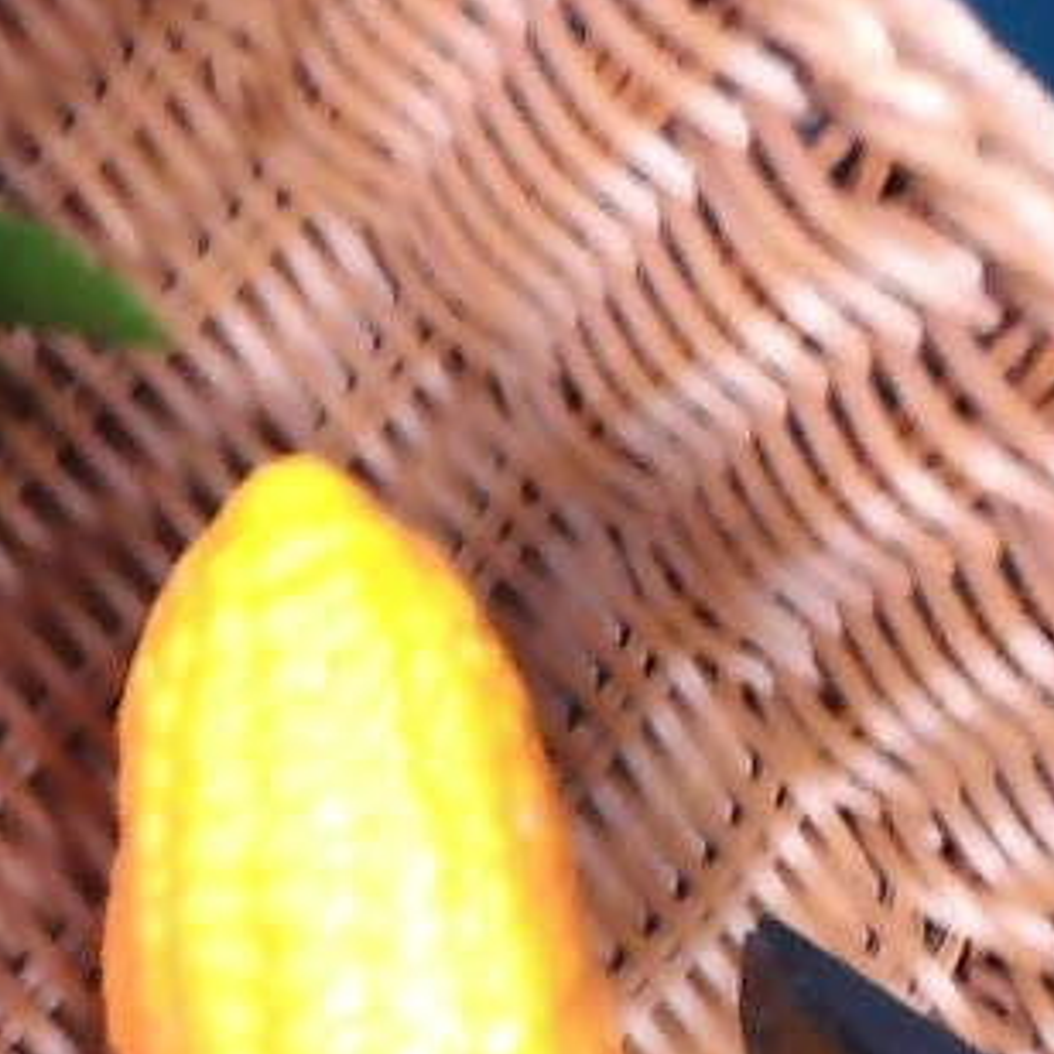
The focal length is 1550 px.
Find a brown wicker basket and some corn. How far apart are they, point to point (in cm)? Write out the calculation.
Brown wicker basket: pixel (870, 460), depth ≈ 14.7 cm
Corn: pixel (374, 1007), depth ≈ 12.7 cm
Difference in the image plane ≈ 6.6 cm
Depth difference = 14.7 - 12.7 = 2.0 cm
Distance = sqrt(difference in the image plane^2 + depth difference^2) = sqrt(6.6^2 + 2.0^2) = 6.9 cm
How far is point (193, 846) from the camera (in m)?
0.132
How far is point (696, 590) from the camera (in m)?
0.173
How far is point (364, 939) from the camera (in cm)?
12.8
